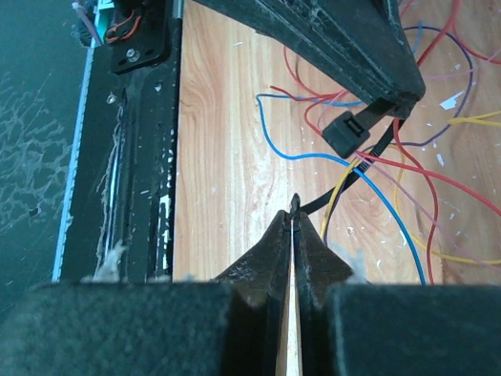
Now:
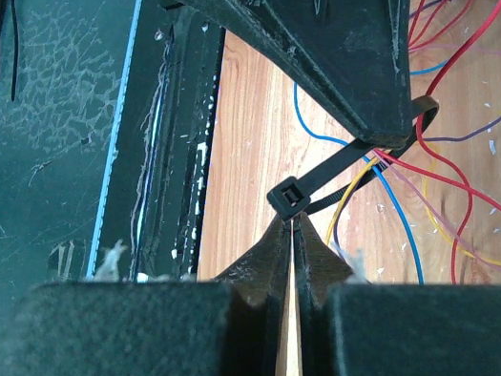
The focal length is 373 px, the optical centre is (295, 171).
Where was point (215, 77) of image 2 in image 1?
[172, 132]
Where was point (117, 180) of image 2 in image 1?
[73, 247]
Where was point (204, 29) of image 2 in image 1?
[158, 88]
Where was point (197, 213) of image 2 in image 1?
[165, 267]
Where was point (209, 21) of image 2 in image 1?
[162, 81]
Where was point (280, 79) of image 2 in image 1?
[238, 126]
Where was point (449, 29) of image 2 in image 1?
hidden
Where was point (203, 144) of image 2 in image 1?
[166, 197]
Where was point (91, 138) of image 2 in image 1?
[40, 208]
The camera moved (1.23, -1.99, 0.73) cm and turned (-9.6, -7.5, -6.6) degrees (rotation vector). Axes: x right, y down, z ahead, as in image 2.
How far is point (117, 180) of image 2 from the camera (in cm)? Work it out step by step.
Match in image 1: (73, 247)
Lens distortion: small
With the camera's turn undone = (73, 247) rotated by (9.6, 7.5, 6.6) degrees = (134, 160)
Disparity in y = 160 - 180 = -20 px
Pixels from centre = 160 - 171 = -11 px
Depth = (focal length · move down - pixels from centre · move ahead) / disparity = (373 · (-1.99) - (-11) · 0.73) / (-20) = (-742.27 - (-8.03)) / (-20) = -734.24 / (-20) = 36.7 cm
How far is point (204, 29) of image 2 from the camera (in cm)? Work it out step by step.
Match in image 1: (158, 88)
Lens distortion: small
With the camera's turn undone = (158, 88) rotated by (9.6, 7.5, 6.6) degrees = (219, 11)
Disparity in y = 11 - 29 = -18 px
Pixels from centre = 11 - 171 = -160 px
Depth = (focal length · move down - pixels from centre · move ahead) / disparity = (373 · (-1.99) - (-160) · 0.73) / (-18) = (-742.27 - (-116.8)) / (-18) = -625.47 / (-18) = 34.7 cm
